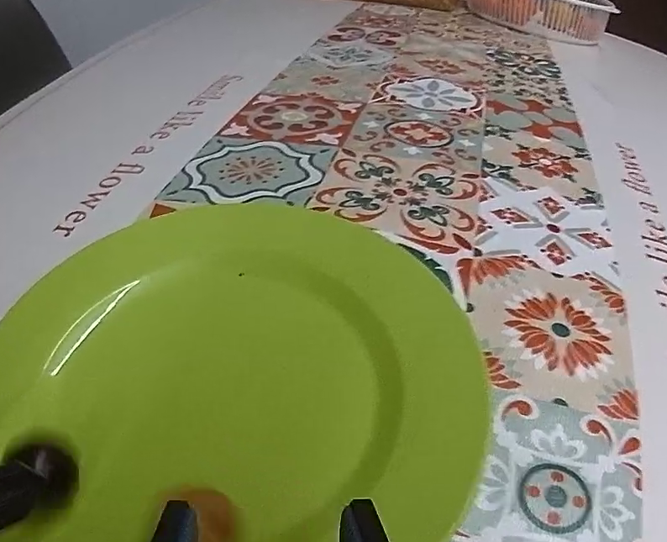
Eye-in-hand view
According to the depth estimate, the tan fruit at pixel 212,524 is 154 mm from the camera.
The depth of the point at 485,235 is 295 mm.
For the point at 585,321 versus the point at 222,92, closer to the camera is the point at 585,321.
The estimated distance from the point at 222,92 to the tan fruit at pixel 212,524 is 404 mm.
